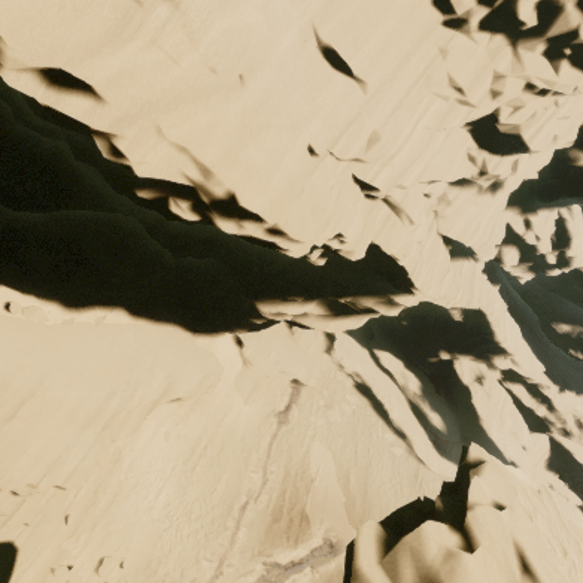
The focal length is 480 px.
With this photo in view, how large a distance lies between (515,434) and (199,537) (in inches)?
1021

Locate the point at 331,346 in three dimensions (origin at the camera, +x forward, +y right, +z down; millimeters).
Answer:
(37503, 3406, 4390)

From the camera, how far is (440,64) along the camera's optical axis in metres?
14.4

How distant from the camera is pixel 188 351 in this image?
1066 inches

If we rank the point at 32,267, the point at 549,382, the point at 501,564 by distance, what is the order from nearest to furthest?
the point at 501,564
the point at 32,267
the point at 549,382

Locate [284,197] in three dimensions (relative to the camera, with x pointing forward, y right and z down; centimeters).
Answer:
(1029, -8, -198)

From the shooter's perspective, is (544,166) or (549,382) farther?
(549,382)

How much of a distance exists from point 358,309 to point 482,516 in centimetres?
1812

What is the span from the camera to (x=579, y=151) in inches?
913

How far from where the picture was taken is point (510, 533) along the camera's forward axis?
7164 millimetres

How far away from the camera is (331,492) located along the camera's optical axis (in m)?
28.2

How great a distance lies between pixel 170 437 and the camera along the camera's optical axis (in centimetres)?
2568

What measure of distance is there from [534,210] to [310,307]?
16320 mm

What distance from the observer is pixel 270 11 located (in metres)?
9.09

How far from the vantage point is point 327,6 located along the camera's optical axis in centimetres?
1187

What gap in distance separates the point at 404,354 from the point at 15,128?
35.3m

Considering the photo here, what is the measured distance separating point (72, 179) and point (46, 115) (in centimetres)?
705

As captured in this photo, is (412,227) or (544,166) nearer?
(412,227)

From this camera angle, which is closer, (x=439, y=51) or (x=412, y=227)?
(x=439, y=51)

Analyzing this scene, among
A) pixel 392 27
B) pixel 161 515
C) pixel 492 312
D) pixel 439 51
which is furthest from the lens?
pixel 492 312

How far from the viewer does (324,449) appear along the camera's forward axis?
3037 centimetres

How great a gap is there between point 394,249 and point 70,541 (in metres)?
17.5

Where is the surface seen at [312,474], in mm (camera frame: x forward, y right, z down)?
(28507, 1423, 11054)
